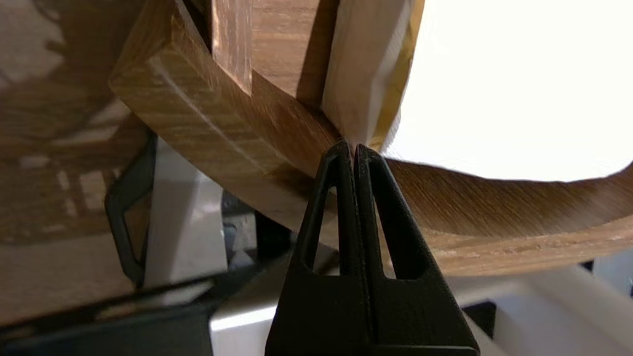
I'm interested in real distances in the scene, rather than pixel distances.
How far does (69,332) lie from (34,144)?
607mm

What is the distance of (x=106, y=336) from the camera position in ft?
0.812

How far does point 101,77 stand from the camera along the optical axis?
0.675 metres

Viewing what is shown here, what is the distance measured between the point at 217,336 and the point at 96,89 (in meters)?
0.588

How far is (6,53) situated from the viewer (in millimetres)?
636

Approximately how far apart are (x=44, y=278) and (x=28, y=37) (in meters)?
0.502

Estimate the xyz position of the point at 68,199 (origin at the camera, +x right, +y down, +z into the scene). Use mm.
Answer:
(-480, 41, 777)

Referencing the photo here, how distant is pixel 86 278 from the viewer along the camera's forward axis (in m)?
0.875

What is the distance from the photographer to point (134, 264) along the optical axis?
59.5 cm

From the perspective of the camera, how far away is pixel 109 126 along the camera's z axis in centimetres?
72.4

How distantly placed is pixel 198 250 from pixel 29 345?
1.094 feet

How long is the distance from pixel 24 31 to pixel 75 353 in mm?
599

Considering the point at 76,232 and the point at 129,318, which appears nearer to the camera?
the point at 129,318

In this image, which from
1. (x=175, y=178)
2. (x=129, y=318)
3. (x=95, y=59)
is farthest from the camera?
(x=95, y=59)

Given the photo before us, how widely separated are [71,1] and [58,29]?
5.0 centimetres

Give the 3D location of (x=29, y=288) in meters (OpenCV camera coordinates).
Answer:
(-0.606, 0.232, 0.849)

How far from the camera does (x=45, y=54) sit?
646 mm

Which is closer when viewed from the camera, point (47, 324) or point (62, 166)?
point (47, 324)

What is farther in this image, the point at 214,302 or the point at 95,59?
the point at 95,59

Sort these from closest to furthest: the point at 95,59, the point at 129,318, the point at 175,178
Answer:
the point at 129,318
the point at 175,178
the point at 95,59

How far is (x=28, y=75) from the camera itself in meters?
0.656

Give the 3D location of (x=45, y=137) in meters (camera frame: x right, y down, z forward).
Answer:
(-0.482, -0.072, 0.710)

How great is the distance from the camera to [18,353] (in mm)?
236
